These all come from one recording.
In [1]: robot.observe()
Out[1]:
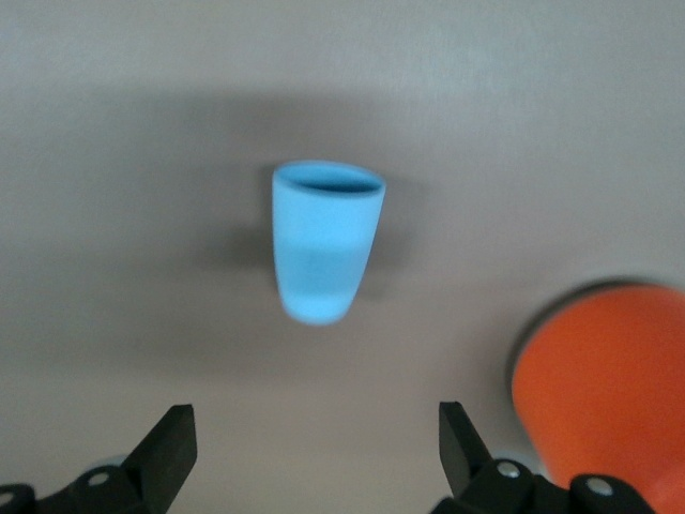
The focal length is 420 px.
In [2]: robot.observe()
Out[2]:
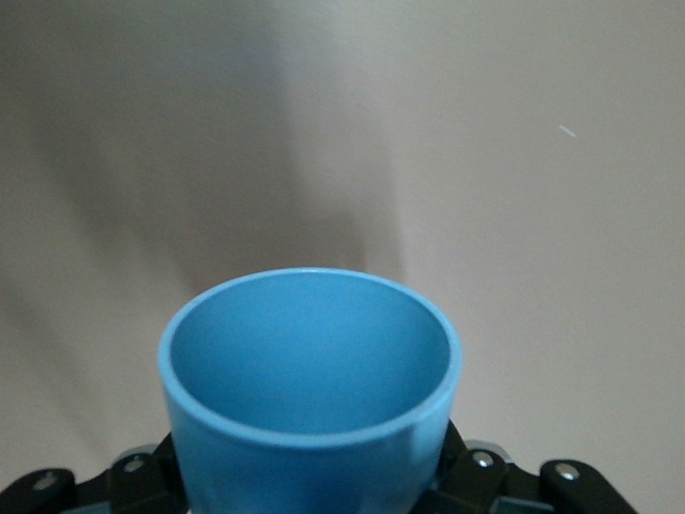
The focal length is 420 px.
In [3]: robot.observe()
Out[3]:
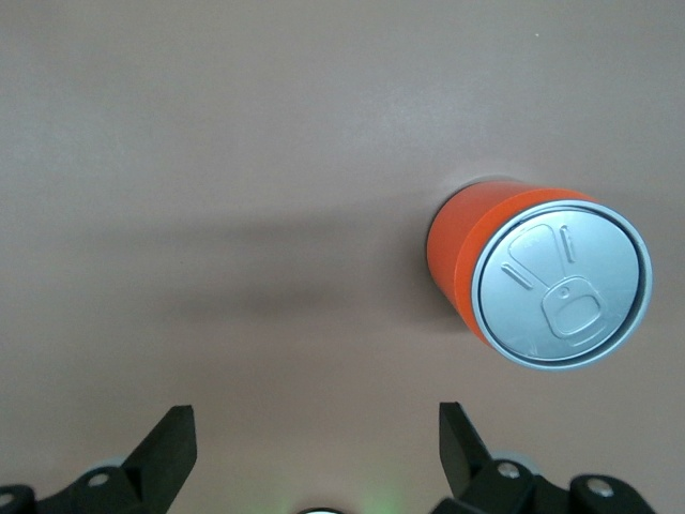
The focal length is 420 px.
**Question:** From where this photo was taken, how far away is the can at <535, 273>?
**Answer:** 0.377 metres

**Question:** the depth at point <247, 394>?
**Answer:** 0.640 metres

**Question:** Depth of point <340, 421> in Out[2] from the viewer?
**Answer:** 0.159 metres

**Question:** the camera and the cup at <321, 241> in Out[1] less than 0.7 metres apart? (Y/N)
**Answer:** Y

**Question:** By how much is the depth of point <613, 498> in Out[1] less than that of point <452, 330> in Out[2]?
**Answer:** 0.033 metres

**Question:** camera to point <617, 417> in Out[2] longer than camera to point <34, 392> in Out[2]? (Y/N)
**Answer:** Y

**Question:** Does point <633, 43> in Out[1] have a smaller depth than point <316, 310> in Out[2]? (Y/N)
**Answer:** N

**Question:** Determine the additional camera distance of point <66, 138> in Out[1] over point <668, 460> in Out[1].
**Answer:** 0.104 metres

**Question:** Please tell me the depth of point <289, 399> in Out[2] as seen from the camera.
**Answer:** 0.155 metres

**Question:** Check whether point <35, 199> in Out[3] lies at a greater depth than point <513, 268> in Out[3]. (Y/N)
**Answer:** Y

